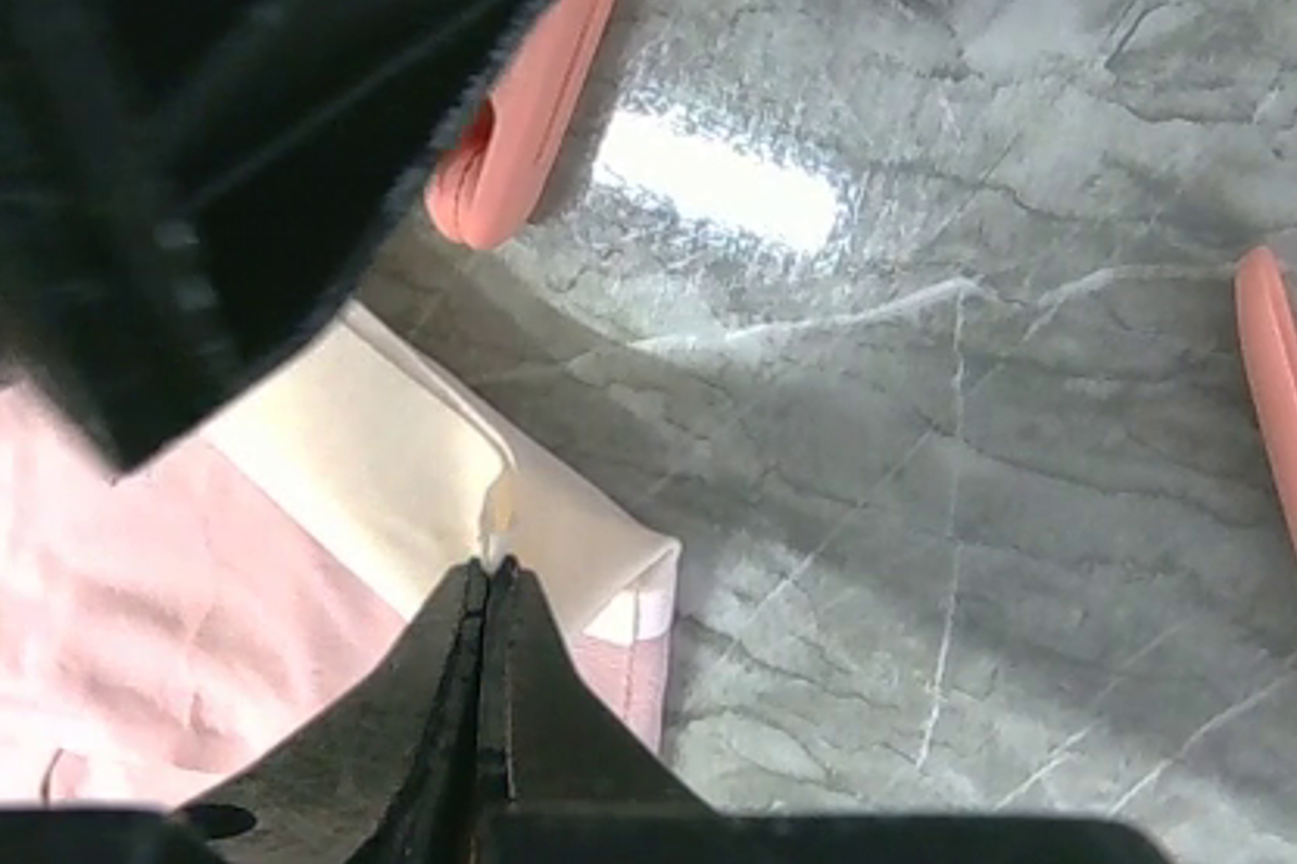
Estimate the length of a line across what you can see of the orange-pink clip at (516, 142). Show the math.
Actual size ~ 3.6 cm
Edges: (451, 238), (616, 0)
Apparent size = sqrt((616 - 451)**2 + (238 - 0)**2) = 290 px
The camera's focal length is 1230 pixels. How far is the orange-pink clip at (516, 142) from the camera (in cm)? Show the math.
Distance = focal length * actual size / apparent size = 1230 * 3.6 / 290 = 15.3 cm
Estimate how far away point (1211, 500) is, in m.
0.137
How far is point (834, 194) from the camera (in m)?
0.145
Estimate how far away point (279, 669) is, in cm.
22.6
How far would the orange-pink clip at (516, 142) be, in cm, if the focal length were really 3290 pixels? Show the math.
Distance = focal length * actual size / apparent size = 3290 * 3.6 / 290 = 40.8 cm
